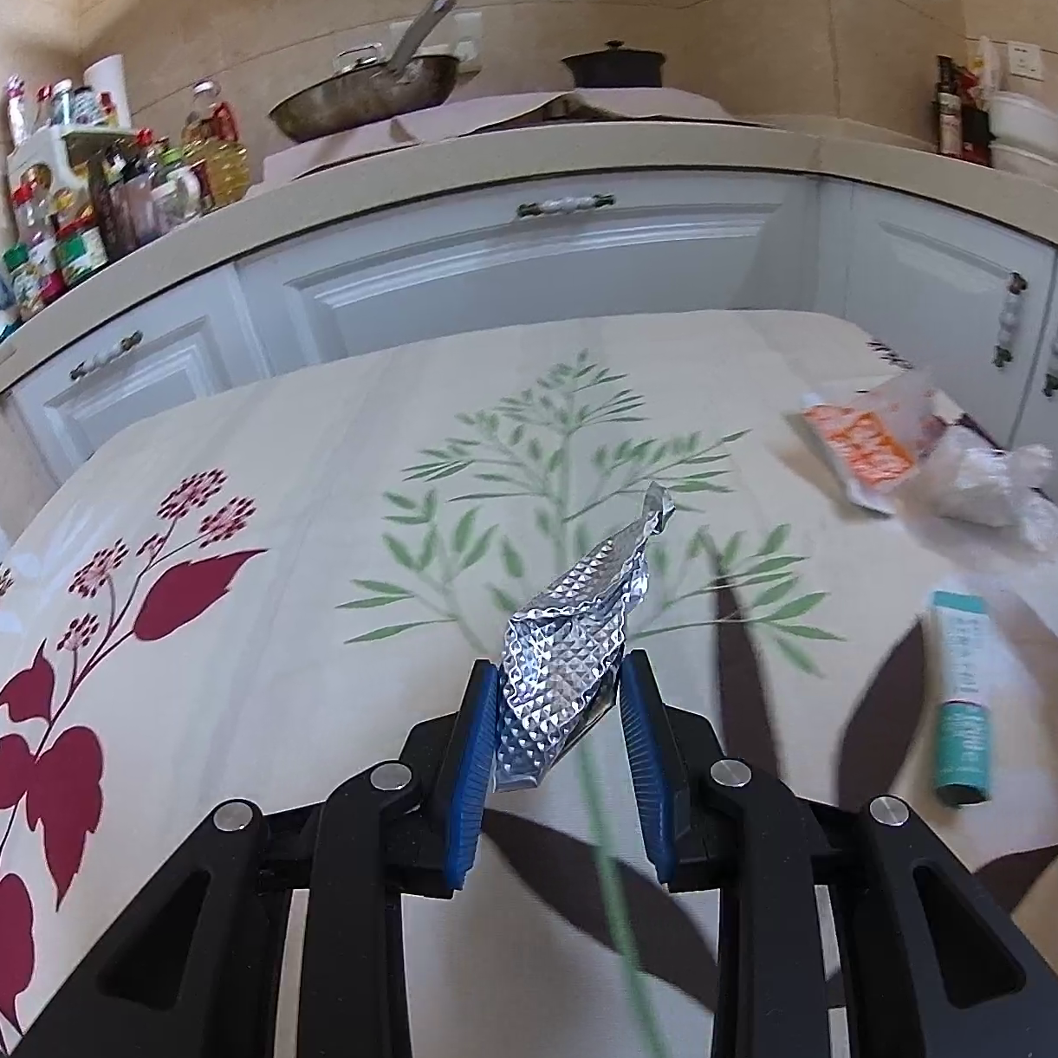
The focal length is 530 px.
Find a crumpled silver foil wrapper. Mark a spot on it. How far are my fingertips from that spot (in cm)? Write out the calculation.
Where the fingertips would meet: pixel (557, 681), depth ≈ 13.1 cm
Crumpled silver foil wrapper: pixel (576, 645), depth ≈ 12.2 cm
Ahead = object depth - fingertip depth = 12.2 - 13.1 = -0.9 cm
Right of the fingertips ≈ 0.4 cm
Down from the fingertips ≈ -1.1 cm
Distance = √(ahead² + right² + down²) = √((-0.9)² + 0.4² + (-1.1)²) = 1.5 cm
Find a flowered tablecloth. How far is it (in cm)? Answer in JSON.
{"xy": [274, 516], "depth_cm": 25.7}
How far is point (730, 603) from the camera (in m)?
0.182
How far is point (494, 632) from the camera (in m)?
0.184
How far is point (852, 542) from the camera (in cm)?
19.6
